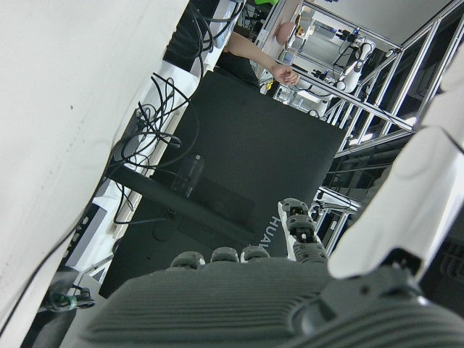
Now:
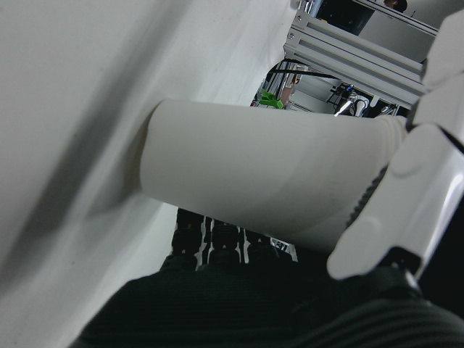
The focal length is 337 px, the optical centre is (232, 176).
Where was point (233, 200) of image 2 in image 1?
out of view
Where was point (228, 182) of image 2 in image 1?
out of view
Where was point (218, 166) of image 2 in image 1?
out of view
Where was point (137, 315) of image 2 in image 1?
on the gripper
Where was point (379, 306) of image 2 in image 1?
on the gripper
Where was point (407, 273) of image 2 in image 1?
on the gripper
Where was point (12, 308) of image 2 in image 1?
out of view
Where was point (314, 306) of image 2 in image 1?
on the gripper
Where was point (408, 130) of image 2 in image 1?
on the gripper
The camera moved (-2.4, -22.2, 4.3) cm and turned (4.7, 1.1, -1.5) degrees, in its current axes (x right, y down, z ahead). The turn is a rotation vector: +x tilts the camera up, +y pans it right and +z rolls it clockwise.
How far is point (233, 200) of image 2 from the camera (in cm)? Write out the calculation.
Match in image 1: out of view, so can't triangulate
Estimated depth ~ 13.8 cm
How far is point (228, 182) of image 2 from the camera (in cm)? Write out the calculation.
Match in image 1: out of view, so can't triangulate
Estimated depth ~ 13.6 cm
